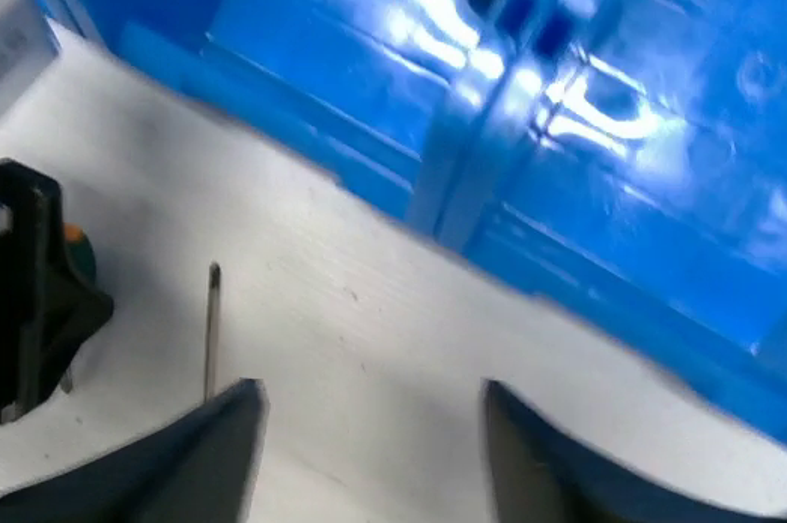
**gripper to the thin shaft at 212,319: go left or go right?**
To reach the thin shaft at 212,319, the hand has to go left.

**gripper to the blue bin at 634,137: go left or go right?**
To reach the blue bin at 634,137, the hand has to go right.

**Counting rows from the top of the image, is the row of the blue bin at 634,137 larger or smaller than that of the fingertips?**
The row number is smaller for the blue bin at 634,137.

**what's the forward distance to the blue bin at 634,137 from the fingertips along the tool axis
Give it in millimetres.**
The gripper's remaining advance to be level with the blue bin at 634,137 is 128 mm.

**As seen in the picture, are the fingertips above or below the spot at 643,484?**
In the picture, the fingertips are above the spot at 643,484.

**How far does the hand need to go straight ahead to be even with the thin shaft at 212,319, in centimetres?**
The thin shaft at 212,319 lies ahead of the gripper tips, along the gripper axis, by 10.8 cm.

